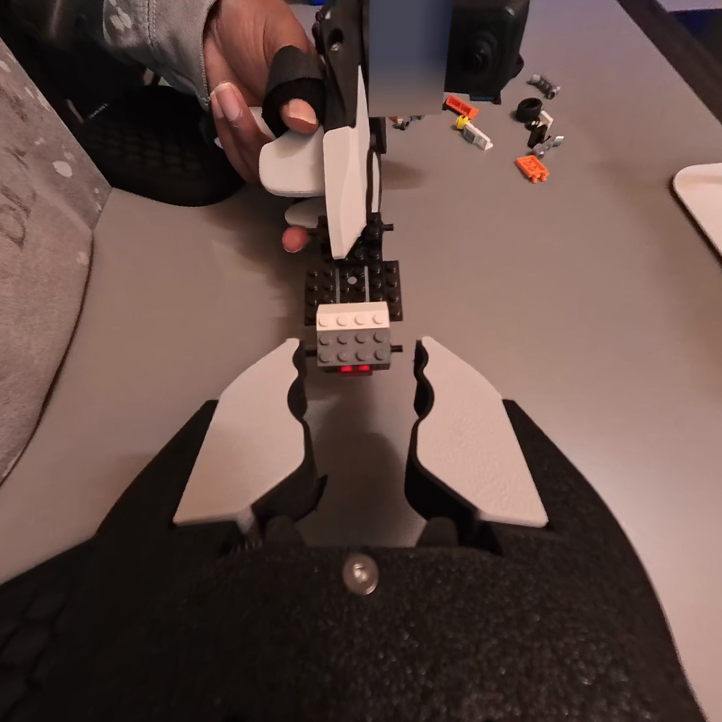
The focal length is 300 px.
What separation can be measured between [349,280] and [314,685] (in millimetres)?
143

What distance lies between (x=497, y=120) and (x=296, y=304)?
0.28 meters

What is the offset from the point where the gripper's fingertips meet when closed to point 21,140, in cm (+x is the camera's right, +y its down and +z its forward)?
(-21.4, -13.1, 4.7)

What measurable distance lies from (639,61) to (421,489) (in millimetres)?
524

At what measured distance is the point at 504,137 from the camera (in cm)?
28.3

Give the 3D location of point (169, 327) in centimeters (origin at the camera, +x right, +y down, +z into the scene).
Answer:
(-13.3, -2.3, 21.1)

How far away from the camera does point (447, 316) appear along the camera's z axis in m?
0.21

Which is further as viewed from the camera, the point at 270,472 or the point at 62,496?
the point at 62,496

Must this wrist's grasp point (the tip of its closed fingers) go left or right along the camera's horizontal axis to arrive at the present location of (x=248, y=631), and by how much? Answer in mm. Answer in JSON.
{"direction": "left", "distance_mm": 16}

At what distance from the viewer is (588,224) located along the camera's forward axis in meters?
0.24

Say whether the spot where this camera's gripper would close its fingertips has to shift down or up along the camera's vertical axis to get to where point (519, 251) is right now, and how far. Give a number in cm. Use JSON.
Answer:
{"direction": "up", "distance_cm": 7.4}

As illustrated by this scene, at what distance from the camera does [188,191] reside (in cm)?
24.9

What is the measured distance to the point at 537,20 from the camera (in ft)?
1.22

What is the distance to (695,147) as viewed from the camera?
269mm

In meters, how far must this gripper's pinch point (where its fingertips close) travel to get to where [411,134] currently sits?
0.26

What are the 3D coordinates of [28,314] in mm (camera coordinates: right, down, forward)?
(-193, -27, 176)

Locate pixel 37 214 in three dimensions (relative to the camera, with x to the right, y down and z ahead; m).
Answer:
(-0.206, -0.093, 0.193)

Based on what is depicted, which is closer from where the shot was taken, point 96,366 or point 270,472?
point 270,472

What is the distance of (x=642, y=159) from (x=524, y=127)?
0.10 metres

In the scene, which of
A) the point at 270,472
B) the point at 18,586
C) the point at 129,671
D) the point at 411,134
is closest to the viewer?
the point at 129,671

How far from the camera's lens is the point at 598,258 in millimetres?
223

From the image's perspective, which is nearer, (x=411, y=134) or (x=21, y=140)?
(x=21, y=140)

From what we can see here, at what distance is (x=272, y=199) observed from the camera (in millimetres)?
259

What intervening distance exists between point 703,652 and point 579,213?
0.27 m

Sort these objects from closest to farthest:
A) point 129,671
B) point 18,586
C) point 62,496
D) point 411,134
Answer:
1. point 129,671
2. point 18,586
3. point 62,496
4. point 411,134

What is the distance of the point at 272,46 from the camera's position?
0.527 feet

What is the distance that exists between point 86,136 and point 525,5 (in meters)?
0.35
